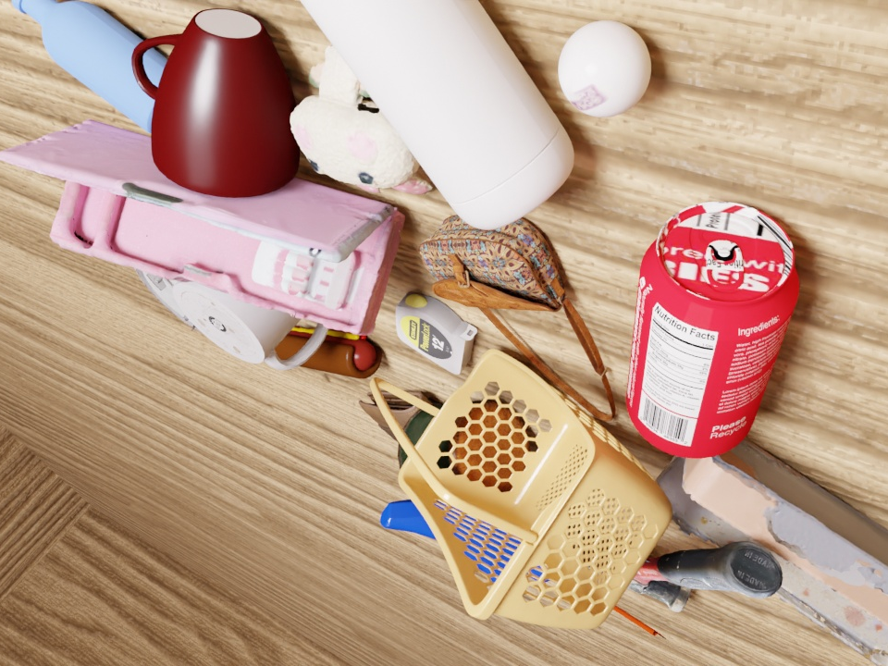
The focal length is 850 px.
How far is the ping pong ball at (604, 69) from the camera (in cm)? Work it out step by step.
Edge pixels: (603, 20), (603, 117)
True size: about 4.2 cm
Size in pixels = 117 - 20 = 97 px
Distance = focal length * true size / size in pixels = 850 * 4.2 / 97 = 36.8 cm
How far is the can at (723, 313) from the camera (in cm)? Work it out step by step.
Edge pixels: (748, 205), (660, 451)
True size: about 13.6 cm
Size in pixels = sqrt((748 - 660)^2 + (451 - 205)^2) = 261 px
Distance = focal length * true size / size in pixels = 850 * 13.6 / 261 = 44.3 cm
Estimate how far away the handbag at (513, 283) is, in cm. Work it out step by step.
Edge pixels: (419, 248), (614, 400)
True size: about 16.6 cm
Size in pixels = sqrt((614 - 419)^2 + (400 - 248)^2) = 247 px
Distance = focal length * true size / size in pixels = 850 * 16.6 / 247 = 57.1 cm
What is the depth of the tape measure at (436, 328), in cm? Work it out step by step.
Edge pixels: (397, 305), (472, 355)
True size: about 6.9 cm
Size in pixels = sqrt((472 - 397)^2 + (355 - 305)^2) = 90 px
Distance = focal length * true size / size in pixels = 850 * 6.9 / 90 = 65.2 cm
